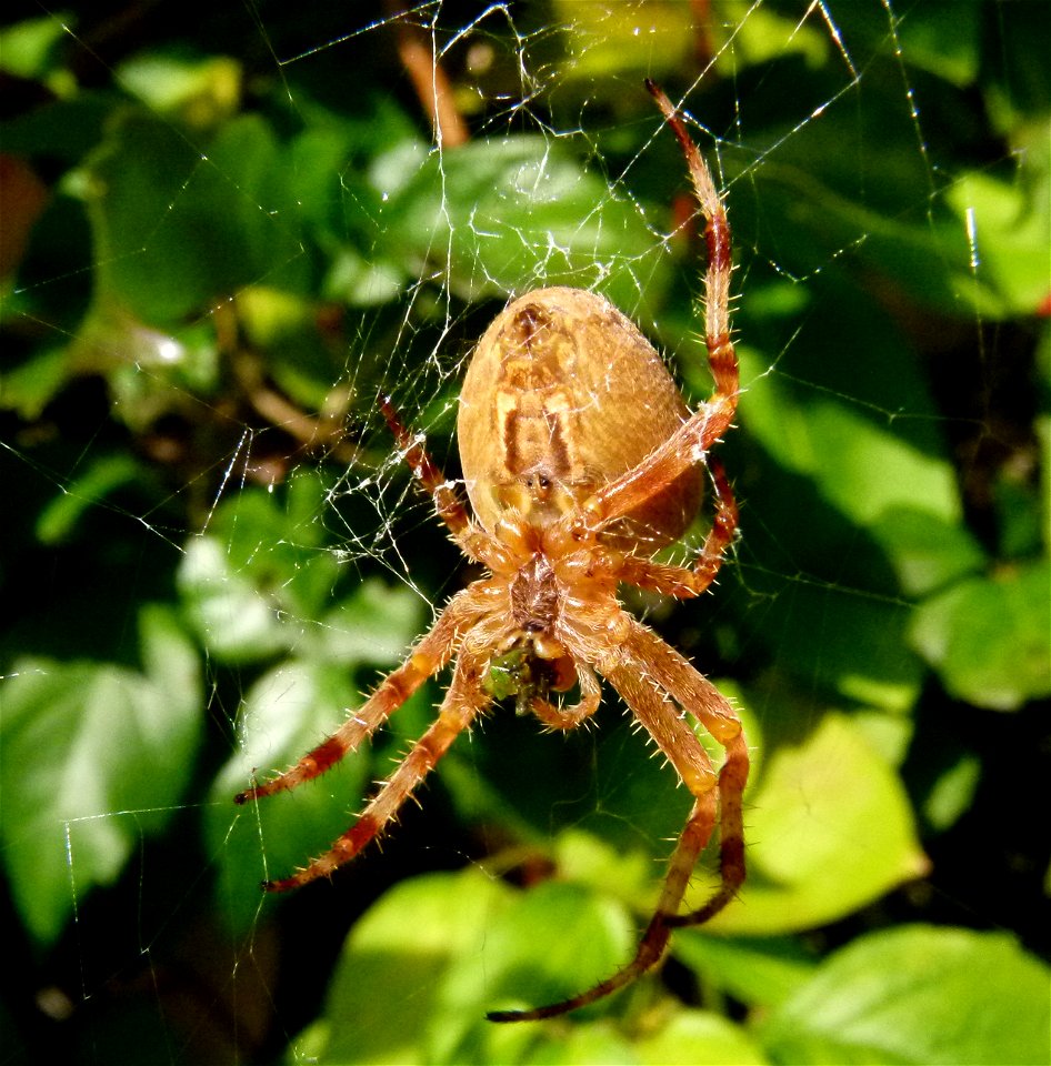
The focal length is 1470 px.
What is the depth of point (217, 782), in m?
0.064
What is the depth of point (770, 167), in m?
0.072
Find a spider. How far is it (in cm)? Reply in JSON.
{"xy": [570, 554], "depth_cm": 6.5}
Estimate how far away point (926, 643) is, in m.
0.070
